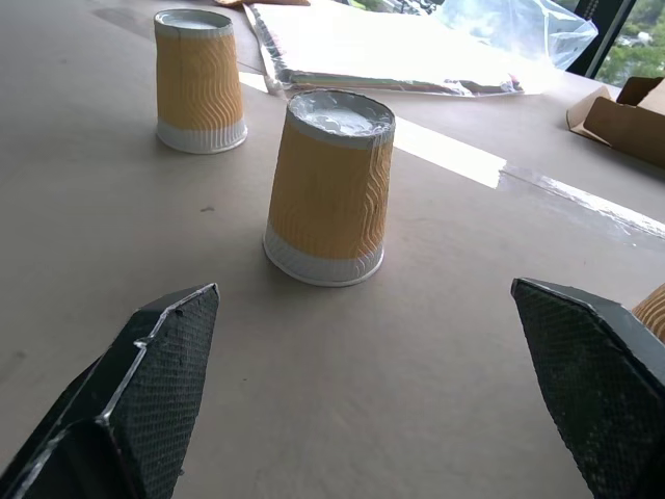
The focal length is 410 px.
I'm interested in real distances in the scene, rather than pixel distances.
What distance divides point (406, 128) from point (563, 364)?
0.322 m

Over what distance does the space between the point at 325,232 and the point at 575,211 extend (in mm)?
212

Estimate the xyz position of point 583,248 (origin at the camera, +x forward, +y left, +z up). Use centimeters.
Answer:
(27.0, -17.0, 0.0)

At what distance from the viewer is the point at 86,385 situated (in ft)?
0.203

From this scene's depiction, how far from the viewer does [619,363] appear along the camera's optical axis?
65mm

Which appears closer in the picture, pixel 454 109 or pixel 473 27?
pixel 454 109

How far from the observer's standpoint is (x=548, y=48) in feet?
1.618

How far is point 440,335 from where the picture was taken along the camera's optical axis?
0.654 feet

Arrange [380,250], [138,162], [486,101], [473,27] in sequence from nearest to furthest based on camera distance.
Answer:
[380,250] < [138,162] < [486,101] < [473,27]

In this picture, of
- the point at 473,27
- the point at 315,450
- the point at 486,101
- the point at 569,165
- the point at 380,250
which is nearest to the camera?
the point at 315,450

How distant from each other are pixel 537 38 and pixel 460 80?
0.130m

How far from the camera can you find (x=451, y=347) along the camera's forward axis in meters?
0.194

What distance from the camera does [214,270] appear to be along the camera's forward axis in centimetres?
21.7

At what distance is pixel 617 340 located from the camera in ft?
0.218

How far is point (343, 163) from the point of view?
187 millimetres

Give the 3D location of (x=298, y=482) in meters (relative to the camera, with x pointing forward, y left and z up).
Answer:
(0.144, 0.011, -0.083)

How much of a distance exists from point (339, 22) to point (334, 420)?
0.548 metres

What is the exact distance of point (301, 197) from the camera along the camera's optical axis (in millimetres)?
197

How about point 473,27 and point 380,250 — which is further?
point 473,27

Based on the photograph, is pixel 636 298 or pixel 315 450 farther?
pixel 636 298

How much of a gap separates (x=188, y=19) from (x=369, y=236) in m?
0.203

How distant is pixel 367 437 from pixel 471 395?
0.051m

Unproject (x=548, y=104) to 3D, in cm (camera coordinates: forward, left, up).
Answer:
(48.7, -26.3, 17.3)
